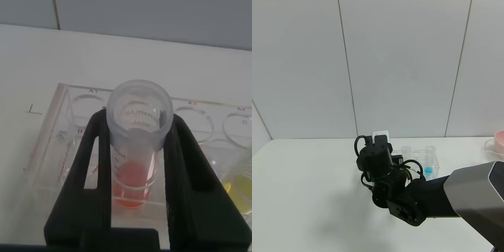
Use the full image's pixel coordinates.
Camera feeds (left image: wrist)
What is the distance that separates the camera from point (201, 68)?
0.31m

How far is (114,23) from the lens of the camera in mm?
326

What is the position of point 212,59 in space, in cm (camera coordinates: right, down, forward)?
(12.0, -9.2, 31.9)

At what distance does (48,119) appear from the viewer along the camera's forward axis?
24.2cm

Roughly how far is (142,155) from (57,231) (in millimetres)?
57

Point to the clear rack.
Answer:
(51,140)

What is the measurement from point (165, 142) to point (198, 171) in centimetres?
2.7

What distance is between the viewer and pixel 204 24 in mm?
314

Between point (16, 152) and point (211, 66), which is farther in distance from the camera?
point (211, 66)

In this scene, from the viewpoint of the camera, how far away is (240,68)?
310 millimetres

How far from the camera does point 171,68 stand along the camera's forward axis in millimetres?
304

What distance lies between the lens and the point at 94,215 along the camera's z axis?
73mm

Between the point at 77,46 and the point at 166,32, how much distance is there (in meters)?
0.13

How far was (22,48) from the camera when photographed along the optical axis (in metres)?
0.31

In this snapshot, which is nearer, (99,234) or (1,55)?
(99,234)

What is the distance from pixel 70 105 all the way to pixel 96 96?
33 mm

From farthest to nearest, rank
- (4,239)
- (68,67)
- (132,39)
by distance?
(132,39) > (68,67) > (4,239)

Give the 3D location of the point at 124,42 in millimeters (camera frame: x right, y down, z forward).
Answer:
(-3, -122, 332)
